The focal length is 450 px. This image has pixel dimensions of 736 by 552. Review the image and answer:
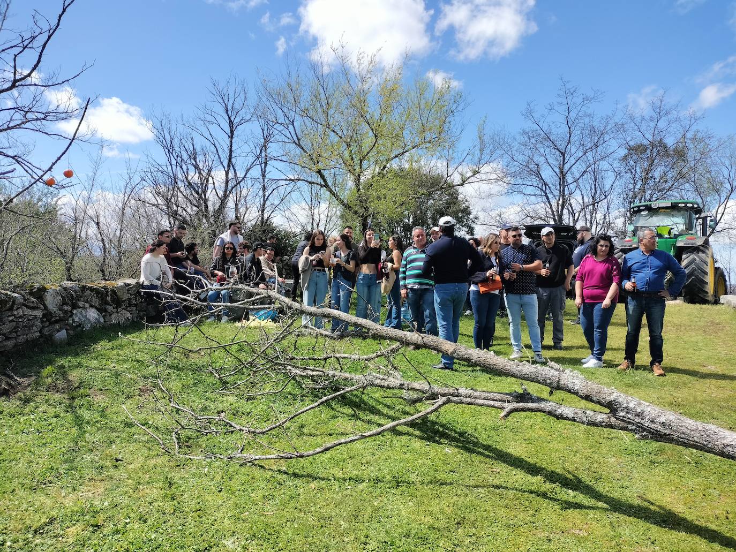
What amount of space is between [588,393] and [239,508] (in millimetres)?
2460

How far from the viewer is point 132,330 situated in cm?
736

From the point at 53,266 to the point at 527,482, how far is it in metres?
8.84

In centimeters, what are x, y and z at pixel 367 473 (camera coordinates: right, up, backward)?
(-1, -151, -339)

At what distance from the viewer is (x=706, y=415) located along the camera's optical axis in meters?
4.29

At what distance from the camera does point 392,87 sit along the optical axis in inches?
584

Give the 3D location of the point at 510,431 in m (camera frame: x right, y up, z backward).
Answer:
(1.31, -1.43, -4.09)

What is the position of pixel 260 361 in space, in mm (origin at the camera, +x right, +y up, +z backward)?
(-1205, -961, -4992)

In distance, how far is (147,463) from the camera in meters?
3.44

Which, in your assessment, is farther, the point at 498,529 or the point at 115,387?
the point at 115,387

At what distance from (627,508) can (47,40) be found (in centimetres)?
587

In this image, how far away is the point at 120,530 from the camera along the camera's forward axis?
2.70 meters

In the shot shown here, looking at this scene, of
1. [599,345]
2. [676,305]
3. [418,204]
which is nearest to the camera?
[599,345]

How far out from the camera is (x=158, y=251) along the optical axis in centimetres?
728

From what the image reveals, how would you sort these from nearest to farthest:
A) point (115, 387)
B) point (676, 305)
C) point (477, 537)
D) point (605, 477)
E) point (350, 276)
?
1. point (477, 537)
2. point (605, 477)
3. point (115, 387)
4. point (350, 276)
5. point (676, 305)

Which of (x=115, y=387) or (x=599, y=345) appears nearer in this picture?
(x=115, y=387)

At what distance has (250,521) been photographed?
9.16ft

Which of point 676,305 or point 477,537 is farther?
point 676,305

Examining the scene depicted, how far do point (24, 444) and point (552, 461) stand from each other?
427cm

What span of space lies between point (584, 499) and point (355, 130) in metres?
13.5

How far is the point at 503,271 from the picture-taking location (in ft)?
19.6

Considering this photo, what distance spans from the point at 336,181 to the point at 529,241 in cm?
672

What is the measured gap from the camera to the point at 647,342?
7773 mm
